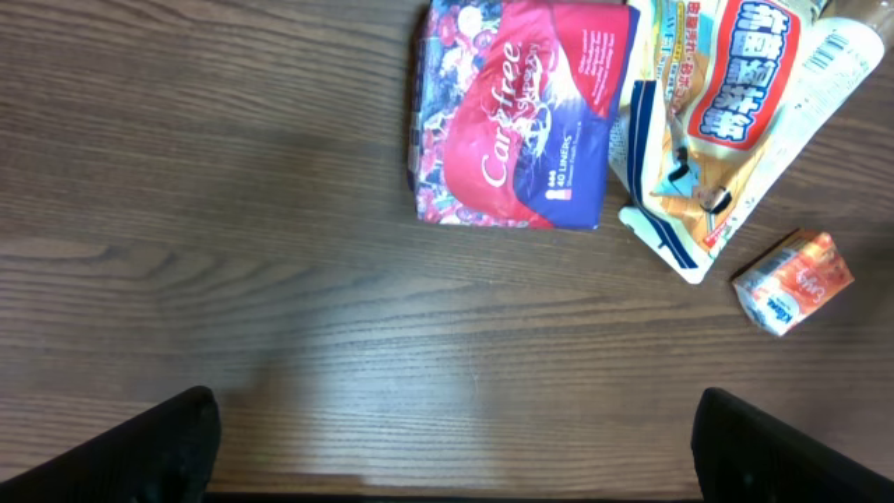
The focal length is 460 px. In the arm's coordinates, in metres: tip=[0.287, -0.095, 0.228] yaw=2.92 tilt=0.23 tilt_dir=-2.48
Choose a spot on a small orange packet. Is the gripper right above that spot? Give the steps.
Small orange packet: pixel (796, 278)
Where the gripper would land: (398, 208)
Error right in the image ≈ 0.307 m
Error up in the image ≈ -0.055 m
Image right, in the arm's axes = (cos(yaw), sin(yaw)) = (cos(2.92), sin(2.92)) = (-0.976, 0.220)
Image up, in the arm's axes = (-sin(yaw), cos(yaw)) = (-0.220, -0.976)
Move = error right × image right + error up × image up = 0.307 × (-0.976, 0.220) + (-0.055) × (-0.220, -0.976) = (-0.288, 0.121) m
Target = tip + move = (0.287, -0.095) + (-0.288, 0.121) = (-0.001, 0.026) m
Length of the move = √((-0.288)² + 0.121²) = 0.312 m
Lined up (within 0.02 m)? 0.312 ≥ 0.02, so no
